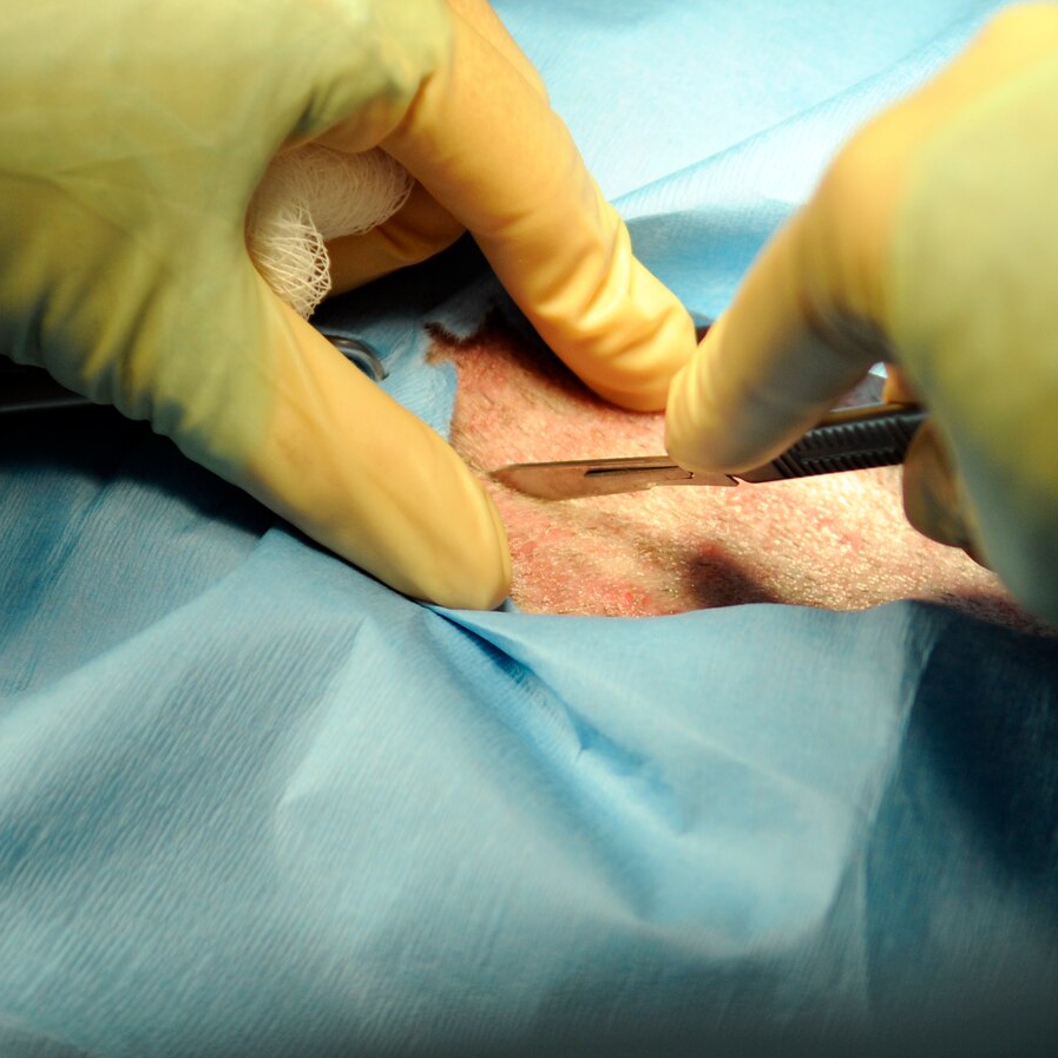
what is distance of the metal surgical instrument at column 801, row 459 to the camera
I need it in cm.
26.5 centimeters
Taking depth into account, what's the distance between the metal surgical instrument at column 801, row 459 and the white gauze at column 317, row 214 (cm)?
8.5 centimeters
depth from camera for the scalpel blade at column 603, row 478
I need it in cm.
28.5 centimeters
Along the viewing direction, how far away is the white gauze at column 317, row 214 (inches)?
10.8 inches
